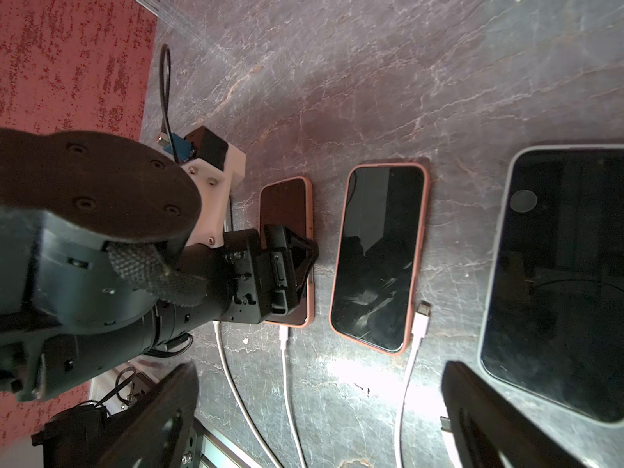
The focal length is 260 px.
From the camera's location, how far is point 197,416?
0.36 m

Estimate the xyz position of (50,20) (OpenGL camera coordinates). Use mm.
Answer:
(-505, 385, -507)

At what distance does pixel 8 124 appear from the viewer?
1.556 feet

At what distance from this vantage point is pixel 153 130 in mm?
548

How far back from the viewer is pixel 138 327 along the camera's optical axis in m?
0.15

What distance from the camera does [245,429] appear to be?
31.2 cm

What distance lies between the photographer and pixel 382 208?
0.766 ft

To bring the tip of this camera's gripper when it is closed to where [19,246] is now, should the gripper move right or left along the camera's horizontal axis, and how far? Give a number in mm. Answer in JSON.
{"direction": "left", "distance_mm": 105}

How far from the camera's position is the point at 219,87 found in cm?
42.1

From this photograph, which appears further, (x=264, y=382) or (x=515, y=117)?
(x=264, y=382)

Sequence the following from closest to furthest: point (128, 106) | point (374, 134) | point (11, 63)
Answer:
point (374, 134) < point (11, 63) < point (128, 106)

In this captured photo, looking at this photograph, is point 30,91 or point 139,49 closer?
point 30,91

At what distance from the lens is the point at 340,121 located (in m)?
0.28

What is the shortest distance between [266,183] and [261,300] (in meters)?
0.17

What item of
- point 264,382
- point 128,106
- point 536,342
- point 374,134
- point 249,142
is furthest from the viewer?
point 128,106

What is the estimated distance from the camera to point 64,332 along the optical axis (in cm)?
12.2

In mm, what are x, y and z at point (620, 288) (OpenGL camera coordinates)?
(177, -29, -148)

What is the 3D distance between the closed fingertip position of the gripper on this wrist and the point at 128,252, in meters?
0.08

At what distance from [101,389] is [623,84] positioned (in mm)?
835

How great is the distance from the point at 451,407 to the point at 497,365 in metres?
0.12

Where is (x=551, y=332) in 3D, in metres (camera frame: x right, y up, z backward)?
(0.150, -0.057, -0.163)

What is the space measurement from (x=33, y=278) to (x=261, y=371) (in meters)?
0.25

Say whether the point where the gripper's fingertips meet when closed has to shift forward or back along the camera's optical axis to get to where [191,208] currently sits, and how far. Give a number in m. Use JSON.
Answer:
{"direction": "forward", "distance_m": 0.027}

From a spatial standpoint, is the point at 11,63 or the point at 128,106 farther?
the point at 128,106

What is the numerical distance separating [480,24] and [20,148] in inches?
11.78

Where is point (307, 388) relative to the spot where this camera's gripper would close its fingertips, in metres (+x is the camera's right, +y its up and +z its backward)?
(-0.006, -0.097, -0.173)

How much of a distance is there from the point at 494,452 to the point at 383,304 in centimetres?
15.4
